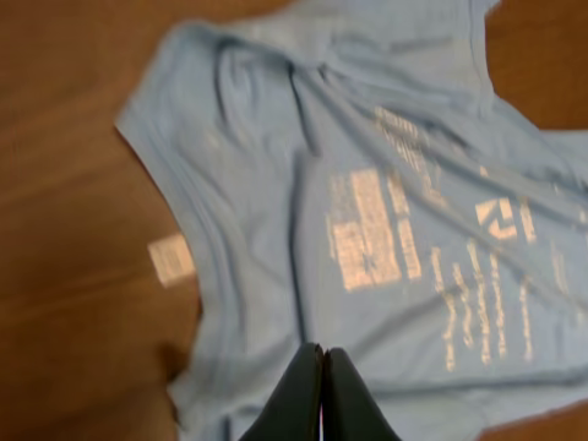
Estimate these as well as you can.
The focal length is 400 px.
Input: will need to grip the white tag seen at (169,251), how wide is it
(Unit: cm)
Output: 2
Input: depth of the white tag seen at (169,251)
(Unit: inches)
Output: 10
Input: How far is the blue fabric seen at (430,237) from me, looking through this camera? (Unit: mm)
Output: 332
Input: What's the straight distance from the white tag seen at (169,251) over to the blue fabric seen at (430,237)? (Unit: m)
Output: 0.20
